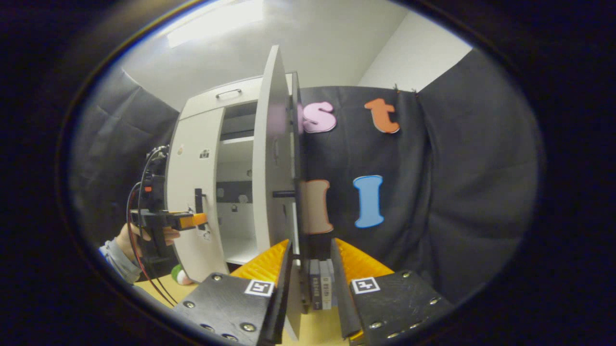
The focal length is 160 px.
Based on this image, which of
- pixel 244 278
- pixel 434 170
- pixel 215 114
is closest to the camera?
pixel 244 278

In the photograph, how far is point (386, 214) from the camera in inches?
27.95

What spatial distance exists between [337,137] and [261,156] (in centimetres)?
67.4

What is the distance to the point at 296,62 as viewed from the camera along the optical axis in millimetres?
1336

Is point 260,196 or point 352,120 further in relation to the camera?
point 352,120

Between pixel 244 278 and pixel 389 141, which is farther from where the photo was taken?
pixel 389 141

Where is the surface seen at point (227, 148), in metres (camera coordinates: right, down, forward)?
(-0.287, -0.115, 0.482)

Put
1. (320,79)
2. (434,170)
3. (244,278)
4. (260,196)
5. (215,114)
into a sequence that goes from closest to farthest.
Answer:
(244,278) < (260,196) < (215,114) < (434,170) < (320,79)

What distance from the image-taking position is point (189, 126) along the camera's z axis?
0.432m

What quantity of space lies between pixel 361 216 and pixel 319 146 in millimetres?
470

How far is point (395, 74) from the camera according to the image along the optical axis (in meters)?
0.890

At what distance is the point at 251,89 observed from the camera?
0.444 meters

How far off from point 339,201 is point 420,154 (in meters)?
0.524

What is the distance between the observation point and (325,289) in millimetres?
399

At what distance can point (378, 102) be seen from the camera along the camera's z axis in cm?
75.1

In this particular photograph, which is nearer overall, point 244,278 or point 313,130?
point 244,278

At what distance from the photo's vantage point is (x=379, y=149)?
731mm

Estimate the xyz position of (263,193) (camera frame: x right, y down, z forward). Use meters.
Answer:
(-0.050, 0.021, 0.160)

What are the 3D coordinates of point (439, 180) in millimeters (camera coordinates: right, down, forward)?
(678, 24, 587)

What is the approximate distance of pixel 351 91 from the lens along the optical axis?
795mm

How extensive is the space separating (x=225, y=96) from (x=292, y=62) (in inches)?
58.30

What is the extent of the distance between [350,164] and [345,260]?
69.2 centimetres

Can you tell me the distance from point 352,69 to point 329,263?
220.6 cm
